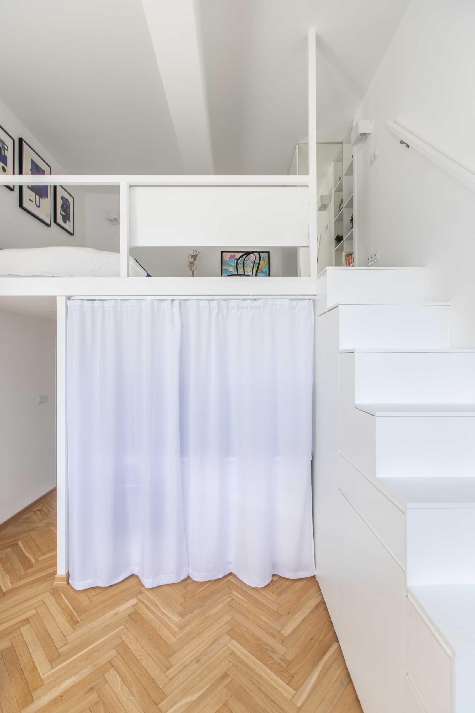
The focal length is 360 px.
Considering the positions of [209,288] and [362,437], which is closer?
[362,437]

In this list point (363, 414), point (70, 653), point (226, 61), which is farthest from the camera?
point (226, 61)

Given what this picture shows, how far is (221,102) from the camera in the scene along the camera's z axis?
8.80 ft

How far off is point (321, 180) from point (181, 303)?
2633 millimetres

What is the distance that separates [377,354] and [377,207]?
162cm

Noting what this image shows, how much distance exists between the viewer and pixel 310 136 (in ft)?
6.69

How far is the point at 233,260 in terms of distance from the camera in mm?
4332

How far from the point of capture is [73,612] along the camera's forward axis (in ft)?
5.67

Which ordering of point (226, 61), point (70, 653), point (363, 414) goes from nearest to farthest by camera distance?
point (363, 414) → point (70, 653) → point (226, 61)

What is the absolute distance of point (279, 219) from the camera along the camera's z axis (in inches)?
77.3

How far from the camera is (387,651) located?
0.97 m

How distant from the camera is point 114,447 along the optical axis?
1946 millimetres

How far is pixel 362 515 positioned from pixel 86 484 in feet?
4.80

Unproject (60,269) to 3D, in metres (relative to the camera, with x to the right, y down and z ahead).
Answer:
(-0.95, -0.47, 1.93)

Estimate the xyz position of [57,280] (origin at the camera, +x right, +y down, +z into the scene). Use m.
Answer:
(-0.96, -0.41, 1.91)

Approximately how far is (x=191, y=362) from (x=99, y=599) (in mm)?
1293

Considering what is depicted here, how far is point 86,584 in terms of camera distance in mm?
1899

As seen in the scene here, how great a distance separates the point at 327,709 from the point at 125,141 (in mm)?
3883

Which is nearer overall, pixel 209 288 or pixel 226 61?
pixel 209 288

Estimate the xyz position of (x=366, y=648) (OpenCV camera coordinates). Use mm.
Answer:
(409, 921, 1131)

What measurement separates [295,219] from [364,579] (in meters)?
1.68

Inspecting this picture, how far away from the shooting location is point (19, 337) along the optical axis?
2.71 m

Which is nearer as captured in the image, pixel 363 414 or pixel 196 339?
pixel 363 414
